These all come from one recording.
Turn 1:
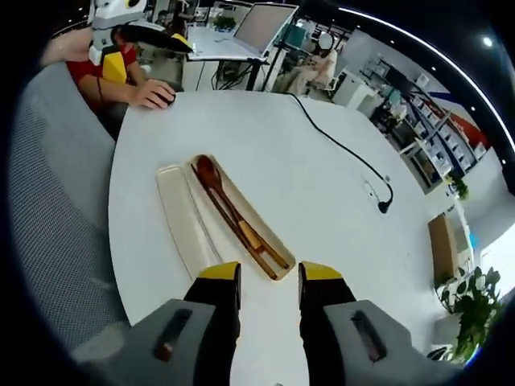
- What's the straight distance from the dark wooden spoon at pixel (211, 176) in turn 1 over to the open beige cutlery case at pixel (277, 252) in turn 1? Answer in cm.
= 16
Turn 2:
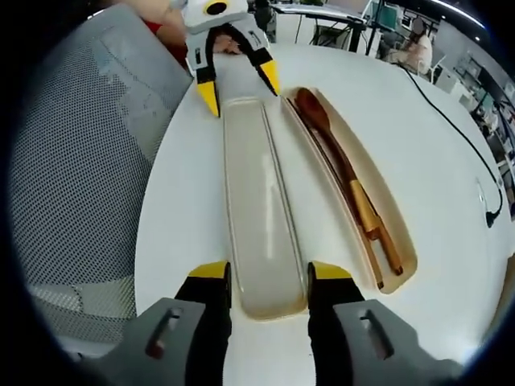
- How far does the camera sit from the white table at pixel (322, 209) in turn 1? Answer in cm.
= 33
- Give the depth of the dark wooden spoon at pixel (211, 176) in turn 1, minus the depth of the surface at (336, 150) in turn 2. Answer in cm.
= 11
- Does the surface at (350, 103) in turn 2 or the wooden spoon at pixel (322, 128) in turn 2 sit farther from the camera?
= surface at (350, 103) in turn 2
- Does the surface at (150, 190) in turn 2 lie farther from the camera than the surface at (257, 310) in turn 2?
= Yes
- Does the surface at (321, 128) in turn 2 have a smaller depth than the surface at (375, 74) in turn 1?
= Yes
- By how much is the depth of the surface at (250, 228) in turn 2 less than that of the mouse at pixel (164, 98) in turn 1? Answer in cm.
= 21
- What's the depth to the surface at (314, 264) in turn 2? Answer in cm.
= 10
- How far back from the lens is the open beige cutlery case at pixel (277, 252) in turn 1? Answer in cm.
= 24
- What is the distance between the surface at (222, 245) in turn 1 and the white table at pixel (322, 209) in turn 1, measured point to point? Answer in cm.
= 20
